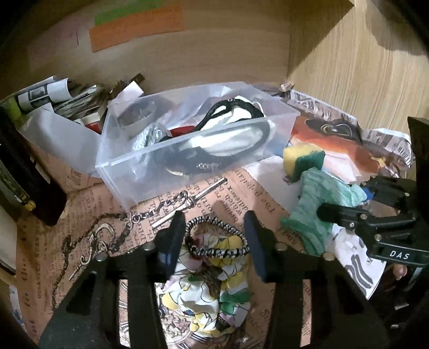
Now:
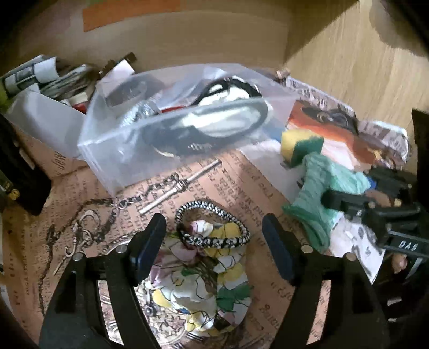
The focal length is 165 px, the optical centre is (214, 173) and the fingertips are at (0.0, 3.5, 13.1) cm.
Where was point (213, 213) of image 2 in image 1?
[219, 227]
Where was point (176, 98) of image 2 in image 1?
[185, 118]
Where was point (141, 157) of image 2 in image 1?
[153, 176]
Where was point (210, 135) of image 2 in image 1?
[217, 155]
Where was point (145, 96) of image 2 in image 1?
[155, 116]
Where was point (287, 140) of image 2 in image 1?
[289, 156]
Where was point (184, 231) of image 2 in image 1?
[192, 243]
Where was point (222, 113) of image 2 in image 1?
[226, 134]
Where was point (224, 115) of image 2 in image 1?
[228, 135]
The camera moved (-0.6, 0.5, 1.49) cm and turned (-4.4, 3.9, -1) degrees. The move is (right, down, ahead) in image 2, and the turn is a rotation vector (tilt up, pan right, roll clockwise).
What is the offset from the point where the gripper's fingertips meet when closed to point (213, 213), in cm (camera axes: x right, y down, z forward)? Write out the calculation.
In image 1: (219, 227)
Lens distortion: small
Corrected for the turn = (219, 227) rotated by (4.4, -3.9, 1) degrees = (207, 213)
Disparity in x = 207 - 213 = -6 px, too small to triangulate
Depth by eye ≈ 14.6 cm
Right of the camera = (x - centre x) × depth / focal length = (213 - 214) × 14.6 / 165 = -0.1 cm
Down from the camera = (y - centre y) × depth / focal length = (213 - 173) × 14.6 / 165 = 3.5 cm
From the fingertips = (right, down, depth) - fingertips = (-0.1, 3.5, 14.6) - (0.0, 3.5, 13.1) = (-0.1, 0.0, 1.5) cm
Between the fingers? maybe
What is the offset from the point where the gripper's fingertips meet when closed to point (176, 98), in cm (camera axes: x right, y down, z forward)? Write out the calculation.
In image 1: (185, 118)
Lens distortion: small
Corrected for the turn = (185, 118) rotated by (4.4, -3.9, 1) degrees = (173, 102)
Disparity in y = 102 - 98 = 4 px, too small to triangulate
Depth by eye ≈ 28.7 cm
Right of the camera ≈ -7.2 cm
Down from the camera ≈ -14.2 cm
From the fingertips = (right, down, depth) - fingertips = (-7.2, -14.2, 28.7) - (0.0, 3.5, 13.1) = (-7.2, -17.7, 15.6) cm
Between the fingers? no
